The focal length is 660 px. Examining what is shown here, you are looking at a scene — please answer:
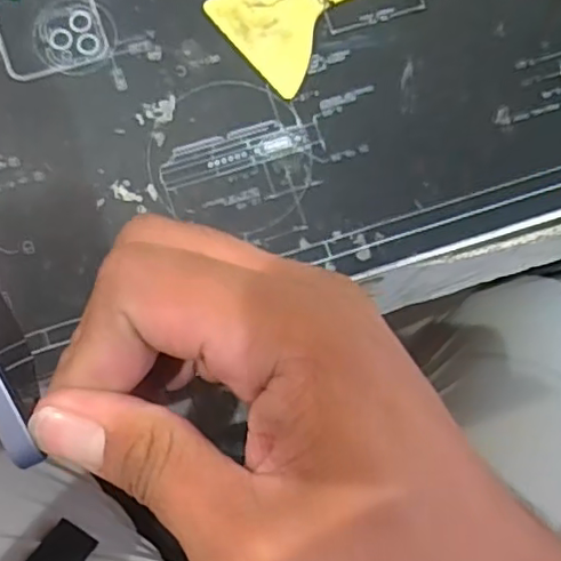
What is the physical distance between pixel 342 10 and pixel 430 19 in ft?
0.14

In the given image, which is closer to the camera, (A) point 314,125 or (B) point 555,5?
(A) point 314,125

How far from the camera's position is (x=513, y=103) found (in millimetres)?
352

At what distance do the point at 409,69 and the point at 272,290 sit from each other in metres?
0.23

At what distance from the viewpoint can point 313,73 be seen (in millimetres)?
337

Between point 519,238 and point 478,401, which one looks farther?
point 478,401

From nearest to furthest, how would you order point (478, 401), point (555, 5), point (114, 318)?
point (114, 318)
point (555, 5)
point (478, 401)

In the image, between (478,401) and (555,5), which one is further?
(478,401)

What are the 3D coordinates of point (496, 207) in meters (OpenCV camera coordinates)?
(0.095, -0.027, 0.335)

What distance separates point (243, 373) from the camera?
0.473 ft

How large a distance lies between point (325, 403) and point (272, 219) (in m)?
0.18

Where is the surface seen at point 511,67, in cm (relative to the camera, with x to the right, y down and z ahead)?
(10.2, -9.0, 35.7)

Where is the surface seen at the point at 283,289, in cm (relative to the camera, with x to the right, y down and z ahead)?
(0.0, 0.4, 14.8)

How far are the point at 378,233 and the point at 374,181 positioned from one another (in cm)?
2.5

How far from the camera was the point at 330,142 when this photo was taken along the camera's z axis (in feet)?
1.08

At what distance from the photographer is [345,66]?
34.1 centimetres

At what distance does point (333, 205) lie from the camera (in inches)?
12.55

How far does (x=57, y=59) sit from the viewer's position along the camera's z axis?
1.038 feet

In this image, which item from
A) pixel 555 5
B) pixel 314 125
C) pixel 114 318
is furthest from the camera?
pixel 555 5

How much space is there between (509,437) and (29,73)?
1.249 ft

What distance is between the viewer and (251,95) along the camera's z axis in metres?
0.33

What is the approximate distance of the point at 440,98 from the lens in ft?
1.14

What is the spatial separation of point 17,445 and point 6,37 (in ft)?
0.74
